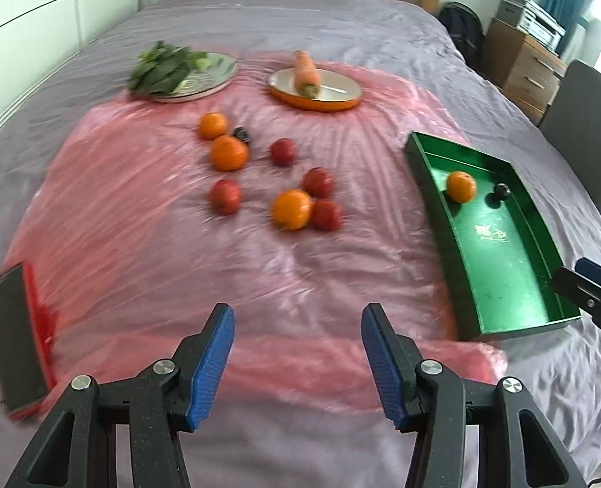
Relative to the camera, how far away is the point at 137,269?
0.233 m

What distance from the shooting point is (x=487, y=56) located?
4.383 feet

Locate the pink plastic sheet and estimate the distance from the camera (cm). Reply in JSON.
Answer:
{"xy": [139, 208], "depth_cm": 26.8}

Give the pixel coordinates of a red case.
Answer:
[18,334]

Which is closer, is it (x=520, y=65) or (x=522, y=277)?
(x=522, y=277)

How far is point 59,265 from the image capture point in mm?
220

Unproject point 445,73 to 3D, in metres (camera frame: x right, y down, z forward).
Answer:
(0.484, -0.560, 0.767)

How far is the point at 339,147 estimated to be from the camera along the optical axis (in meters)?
0.371

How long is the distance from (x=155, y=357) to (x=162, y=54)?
45.3cm

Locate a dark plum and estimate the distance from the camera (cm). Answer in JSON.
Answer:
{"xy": [241, 132], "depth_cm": 35.0}

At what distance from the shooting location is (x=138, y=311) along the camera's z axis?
0.213 meters

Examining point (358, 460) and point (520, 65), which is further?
point (520, 65)

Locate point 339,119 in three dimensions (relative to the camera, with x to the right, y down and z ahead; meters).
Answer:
(0.060, -0.189, 0.416)

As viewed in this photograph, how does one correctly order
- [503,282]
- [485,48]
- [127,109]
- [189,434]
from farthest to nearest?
[485,48]
[127,109]
[503,282]
[189,434]

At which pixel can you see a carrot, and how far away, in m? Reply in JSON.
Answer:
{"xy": [316, 87], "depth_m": 0.428}

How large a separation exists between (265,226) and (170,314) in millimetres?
125

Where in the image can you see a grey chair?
(591,137)

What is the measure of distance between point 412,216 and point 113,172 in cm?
35.2

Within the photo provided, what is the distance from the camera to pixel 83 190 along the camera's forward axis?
264 millimetres

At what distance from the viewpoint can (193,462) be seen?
160 millimetres

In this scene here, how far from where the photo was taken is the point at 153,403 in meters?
0.060

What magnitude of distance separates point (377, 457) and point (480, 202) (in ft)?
1.183
